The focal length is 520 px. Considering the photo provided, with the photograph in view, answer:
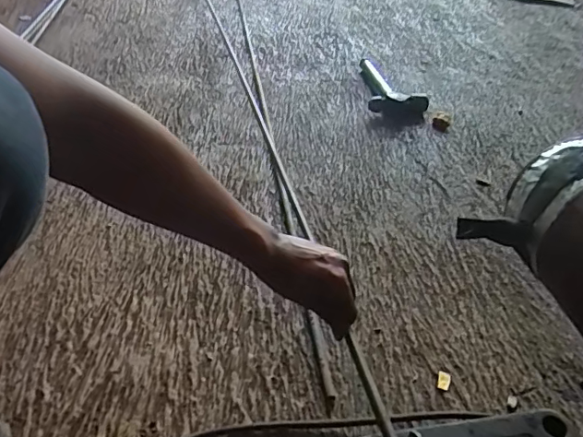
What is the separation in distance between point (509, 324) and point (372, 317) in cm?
19.9

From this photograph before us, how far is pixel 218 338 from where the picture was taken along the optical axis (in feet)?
2.304

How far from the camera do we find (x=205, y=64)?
1.365m

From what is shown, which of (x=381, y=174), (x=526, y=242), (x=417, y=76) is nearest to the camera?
(x=526, y=242)

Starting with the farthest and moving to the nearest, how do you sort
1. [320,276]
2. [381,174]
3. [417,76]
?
1. [417,76]
2. [381,174]
3. [320,276]

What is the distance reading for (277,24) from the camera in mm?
1638

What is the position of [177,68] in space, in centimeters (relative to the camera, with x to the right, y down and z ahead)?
(-28.8, -38.0, 132.5)

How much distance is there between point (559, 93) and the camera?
1377mm

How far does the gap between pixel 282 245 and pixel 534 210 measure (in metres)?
0.263

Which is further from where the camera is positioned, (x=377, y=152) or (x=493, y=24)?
(x=493, y=24)

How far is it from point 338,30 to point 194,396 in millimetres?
1256

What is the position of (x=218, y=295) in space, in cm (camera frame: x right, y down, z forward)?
(-10.6, 11.2, 75.9)

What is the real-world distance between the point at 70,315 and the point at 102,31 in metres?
1.086

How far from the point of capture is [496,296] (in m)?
0.792

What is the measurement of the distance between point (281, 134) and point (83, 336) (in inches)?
23.55

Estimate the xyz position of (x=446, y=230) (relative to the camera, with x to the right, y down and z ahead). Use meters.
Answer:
(0.266, 0.021, 0.895)

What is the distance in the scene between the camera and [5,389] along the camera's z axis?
618 mm

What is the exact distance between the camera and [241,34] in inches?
59.86

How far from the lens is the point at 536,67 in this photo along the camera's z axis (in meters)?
1.495

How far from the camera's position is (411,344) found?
0.713m

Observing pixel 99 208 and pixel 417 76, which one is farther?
pixel 417 76

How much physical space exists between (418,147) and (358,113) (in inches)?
7.06
